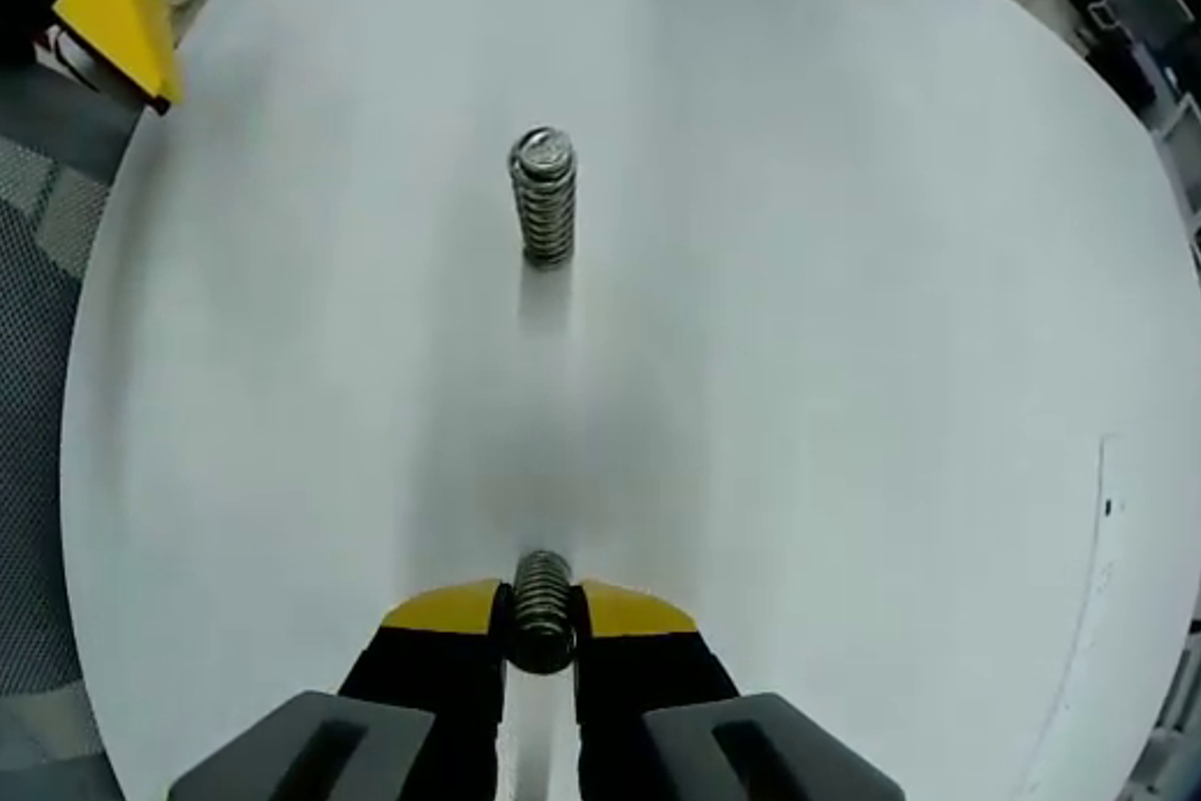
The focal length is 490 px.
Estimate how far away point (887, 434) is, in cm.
14.3
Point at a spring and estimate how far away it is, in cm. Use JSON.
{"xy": [544, 165], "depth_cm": 10.0}
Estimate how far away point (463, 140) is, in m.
0.166
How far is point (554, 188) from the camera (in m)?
0.106
